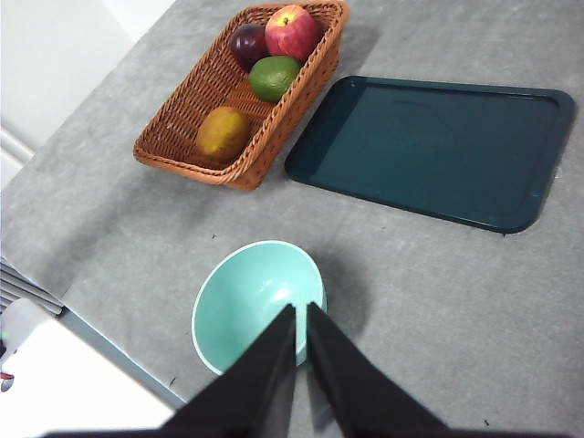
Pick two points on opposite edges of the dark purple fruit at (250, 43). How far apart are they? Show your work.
Actual span: about 5.4 cm
Edges: (234, 57), (264, 32)
Span in pixels = sqrt((264 - 234)^2 + (57 - 32)^2) = 39 px
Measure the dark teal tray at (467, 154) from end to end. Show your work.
Actual span: about 26.7 cm
Edges: (317, 110), (554, 167)
Span in pixels = sqrt((554 - 317)^2 + (167 - 110)^2) = 244 px
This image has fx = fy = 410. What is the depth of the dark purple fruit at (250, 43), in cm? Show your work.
Distance from the camera = focal length * actual span / span in pixels = 410 * 5.4 / 39 = 56.8 cm
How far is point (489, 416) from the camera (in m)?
0.287
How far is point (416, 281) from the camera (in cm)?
35.8
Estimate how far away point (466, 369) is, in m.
0.308
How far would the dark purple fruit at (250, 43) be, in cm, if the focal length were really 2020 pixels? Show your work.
Distance from the camera = focal length * actual span / span in pixels = 2020 * 5.4 / 39 = 279.7 cm
